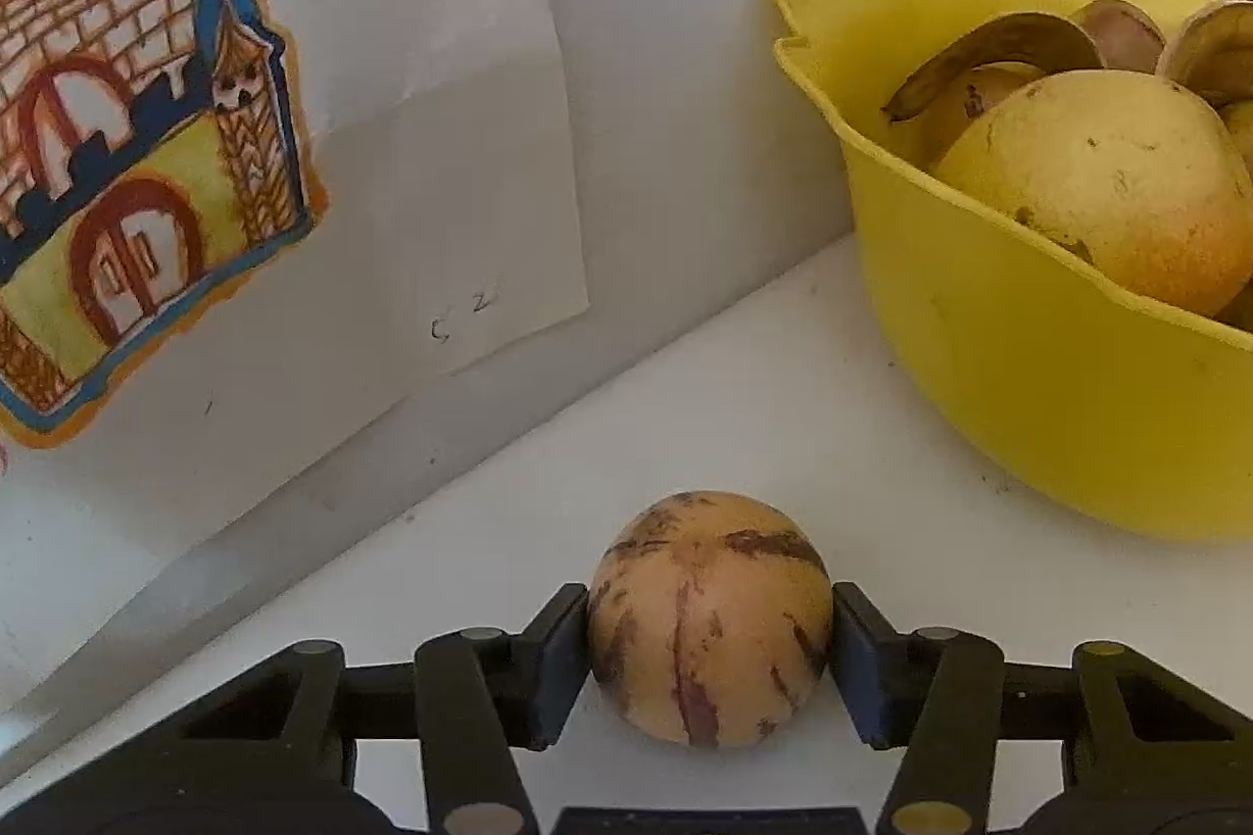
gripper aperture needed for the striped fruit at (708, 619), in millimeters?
About 42 millimeters.

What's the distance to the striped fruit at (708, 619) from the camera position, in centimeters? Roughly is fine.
The camera is 12 centimeters from the striped fruit at (708, 619).

